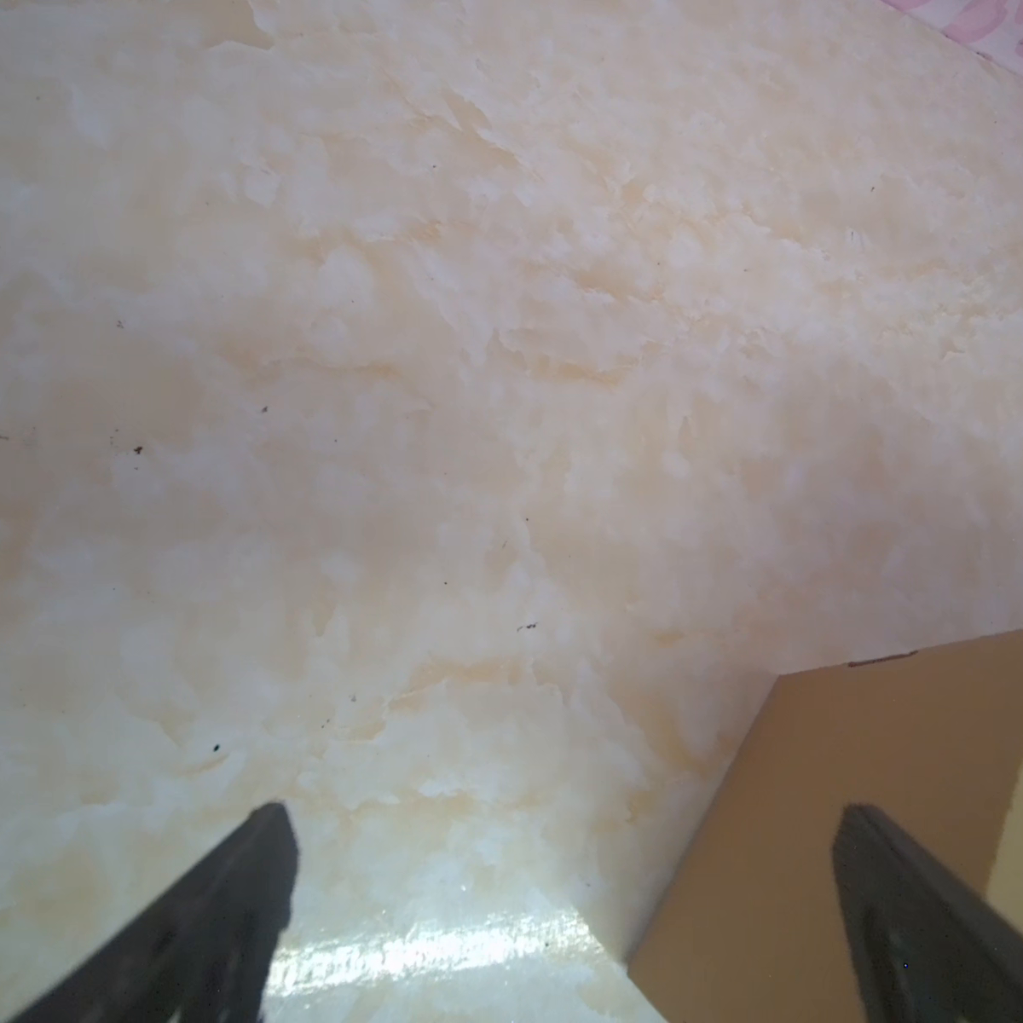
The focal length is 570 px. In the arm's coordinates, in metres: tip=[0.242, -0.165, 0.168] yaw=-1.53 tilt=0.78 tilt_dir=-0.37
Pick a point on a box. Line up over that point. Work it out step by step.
Box: at (1007, 740)
Going straight down, the gripper lands at: (423, 726)
Gap right in the picture ~ 0.149 m
Gap up in the picture ~ 0.003 m
Picture right, in the arm's axes = (cos(yaw), sin(yaw)) = (cos(-1.53), sin(-1.53)) = (0.041, -0.999)
Picture up, in the arm's axes = (-sin(yaw), cos(yaw)) = (0.999, 0.041)
Move = gap right * picture right + gap up * picture up = 0.149 * (0.041, -0.999) + 0.003 * (0.999, 0.041) = (0.009, -0.149) m
Goal = tip + move = (0.242, -0.165) + (0.009, -0.149) = (0.251, -0.314) m
Distance to move = sqrt(0.009**2 + (-0.149)**2) = 0.149 m
Already lined up (within 0.02 m)? 0.149 >= 0.02, so no
